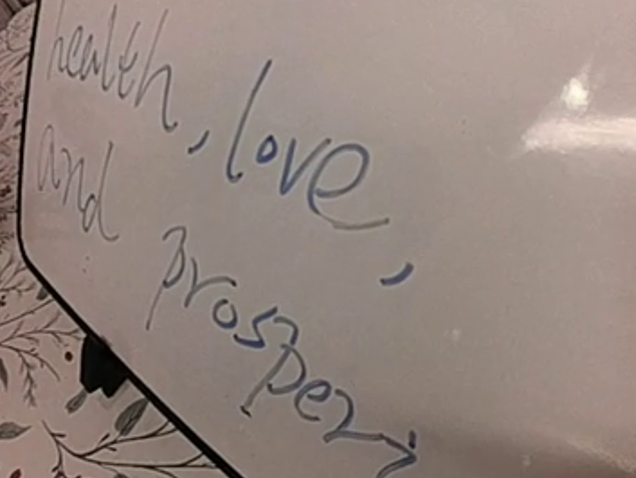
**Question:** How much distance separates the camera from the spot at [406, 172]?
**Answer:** Depth: 7.0 in.

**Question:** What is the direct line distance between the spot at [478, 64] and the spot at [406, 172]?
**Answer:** approx 1.5 in

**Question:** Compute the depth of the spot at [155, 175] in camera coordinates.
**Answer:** Roughly 10.7 in.

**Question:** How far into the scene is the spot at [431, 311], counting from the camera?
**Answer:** Approximately 7.0 in.

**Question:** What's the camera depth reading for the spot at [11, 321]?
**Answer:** Close to 16.1 in.

